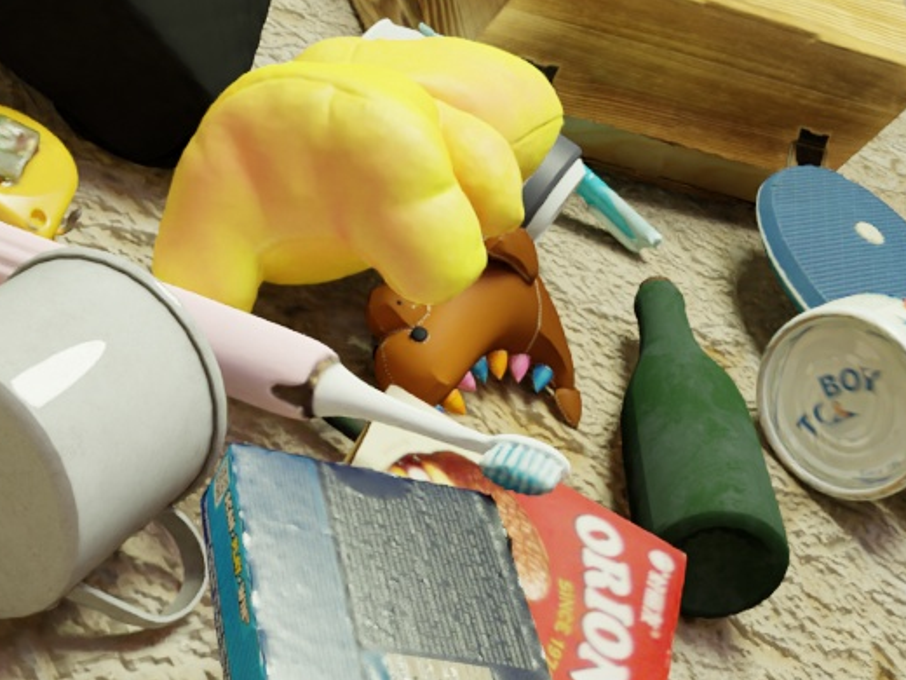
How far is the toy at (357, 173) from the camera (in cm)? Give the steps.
Edges: (174, 171), (536, 171)
True size ≈ 13.5 cm
Size in pixels = 536 − 174 = 362 px
Focal length ≈ 1600 px
Distance = focal length × true size / size in pixels = 1600 × 13.5 / 362 = 59.7 cm
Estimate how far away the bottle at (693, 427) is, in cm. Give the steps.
Edges: (642, 281), (734, 614)
True size ≈ 14.0 cm
Size in pixels = √((734 − 642)² + (614 − 281)²) = 345 px
Distance = focal length × true size / size in pixels = 1600 × 14.0 / 345 = 64.9 cm
